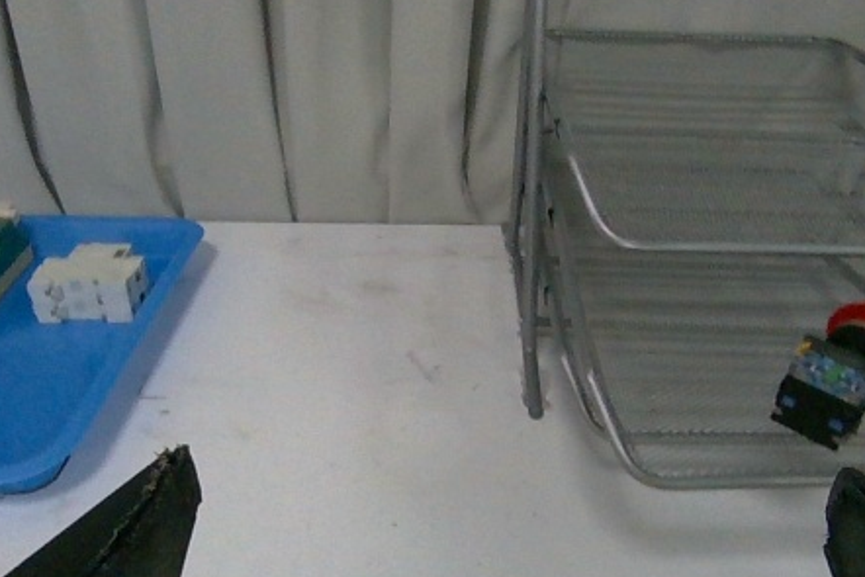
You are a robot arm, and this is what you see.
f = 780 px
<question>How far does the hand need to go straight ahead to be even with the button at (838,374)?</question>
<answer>0.199 m</answer>
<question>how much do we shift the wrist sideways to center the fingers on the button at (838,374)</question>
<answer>right: 0.171 m</answer>
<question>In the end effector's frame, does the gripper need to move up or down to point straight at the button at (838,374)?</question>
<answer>down</answer>
